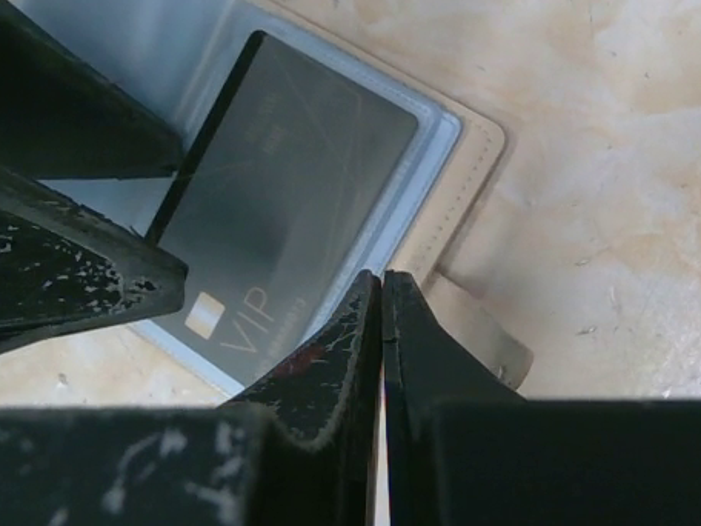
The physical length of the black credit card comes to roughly 8.7 cm.
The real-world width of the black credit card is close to 5.4 cm.
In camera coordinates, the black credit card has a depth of 18.1 cm.
